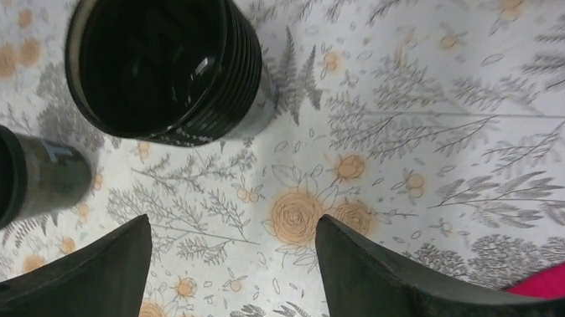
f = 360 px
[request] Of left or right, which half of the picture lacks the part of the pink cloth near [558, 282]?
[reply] left
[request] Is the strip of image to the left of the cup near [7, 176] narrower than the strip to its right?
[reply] yes
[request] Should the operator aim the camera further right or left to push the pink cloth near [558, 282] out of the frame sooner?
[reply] left
